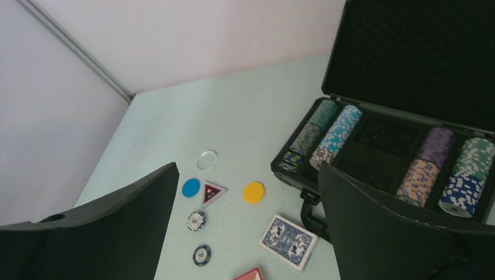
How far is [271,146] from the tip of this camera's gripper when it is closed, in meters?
0.461

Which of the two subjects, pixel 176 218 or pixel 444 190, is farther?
pixel 176 218

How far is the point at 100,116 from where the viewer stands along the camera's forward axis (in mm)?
960

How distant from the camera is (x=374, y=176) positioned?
1.412ft

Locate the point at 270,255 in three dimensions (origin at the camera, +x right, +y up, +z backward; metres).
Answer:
(0.038, -0.215, -0.469)

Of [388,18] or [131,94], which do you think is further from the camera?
[131,94]

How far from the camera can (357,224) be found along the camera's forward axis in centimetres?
9.5

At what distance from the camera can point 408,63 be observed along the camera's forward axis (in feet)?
1.507

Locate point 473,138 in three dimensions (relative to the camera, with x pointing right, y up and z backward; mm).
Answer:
(346, 2, -384)

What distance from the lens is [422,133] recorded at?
1.420 ft

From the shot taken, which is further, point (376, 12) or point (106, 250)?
point (376, 12)

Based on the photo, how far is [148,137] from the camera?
32.43 inches

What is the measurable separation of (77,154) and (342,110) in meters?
0.878

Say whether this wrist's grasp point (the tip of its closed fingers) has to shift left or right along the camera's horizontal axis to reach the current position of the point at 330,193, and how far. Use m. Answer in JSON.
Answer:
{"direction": "right", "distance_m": 0.042}

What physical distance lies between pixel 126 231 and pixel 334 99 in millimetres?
534

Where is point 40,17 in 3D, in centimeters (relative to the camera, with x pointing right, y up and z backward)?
(-65.0, 38.3, -77.6)

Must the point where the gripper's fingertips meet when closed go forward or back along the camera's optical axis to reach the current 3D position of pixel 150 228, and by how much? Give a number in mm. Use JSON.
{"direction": "back", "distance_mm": 41}

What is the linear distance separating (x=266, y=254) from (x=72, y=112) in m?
0.817

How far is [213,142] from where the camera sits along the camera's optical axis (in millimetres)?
693

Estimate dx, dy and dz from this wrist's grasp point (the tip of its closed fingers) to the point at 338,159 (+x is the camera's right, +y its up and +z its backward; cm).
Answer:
(16.6, -2.0, -31.7)

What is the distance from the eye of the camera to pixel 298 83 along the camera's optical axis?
0.697 metres

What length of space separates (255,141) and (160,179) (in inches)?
20.58

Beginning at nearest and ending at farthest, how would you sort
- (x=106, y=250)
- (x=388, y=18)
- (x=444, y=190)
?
(x=106, y=250), (x=444, y=190), (x=388, y=18)

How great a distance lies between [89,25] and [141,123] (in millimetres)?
345

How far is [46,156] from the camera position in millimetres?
790

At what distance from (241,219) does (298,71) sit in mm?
441

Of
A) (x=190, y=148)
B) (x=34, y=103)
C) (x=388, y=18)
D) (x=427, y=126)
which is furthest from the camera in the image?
(x=34, y=103)
